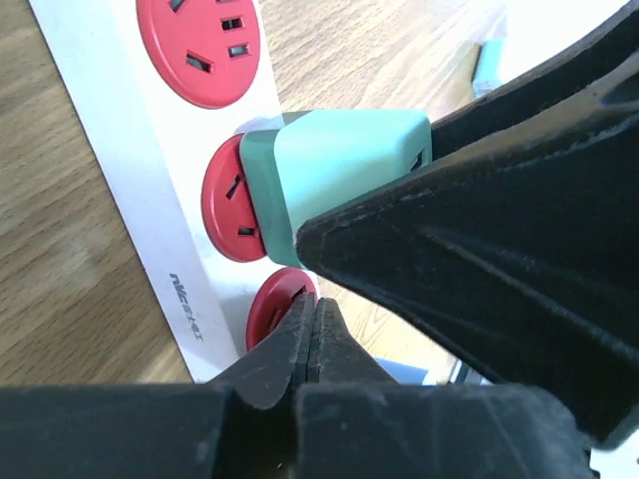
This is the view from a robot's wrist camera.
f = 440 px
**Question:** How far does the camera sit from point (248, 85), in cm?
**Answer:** 11.7 centimeters

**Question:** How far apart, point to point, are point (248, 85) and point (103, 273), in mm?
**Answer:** 66 millimeters

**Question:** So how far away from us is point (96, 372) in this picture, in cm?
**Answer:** 12.6 centimeters

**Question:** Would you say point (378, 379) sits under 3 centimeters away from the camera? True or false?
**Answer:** false

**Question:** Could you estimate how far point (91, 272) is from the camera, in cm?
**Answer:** 12.2 centimeters

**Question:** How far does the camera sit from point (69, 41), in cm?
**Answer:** 10.2 centimeters

